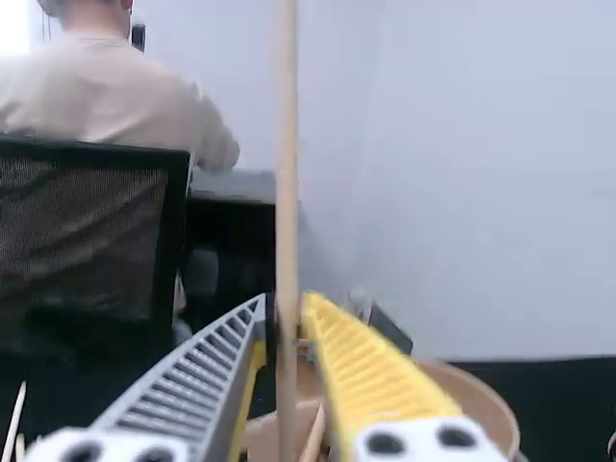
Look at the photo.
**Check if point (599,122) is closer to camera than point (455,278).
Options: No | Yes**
Yes

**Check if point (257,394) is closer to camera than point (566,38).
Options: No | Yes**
Yes

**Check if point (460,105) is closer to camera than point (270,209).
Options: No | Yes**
Yes

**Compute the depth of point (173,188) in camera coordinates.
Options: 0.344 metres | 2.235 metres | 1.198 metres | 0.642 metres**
0.642 metres

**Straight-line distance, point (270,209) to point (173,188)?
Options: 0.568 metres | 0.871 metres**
0.871 metres

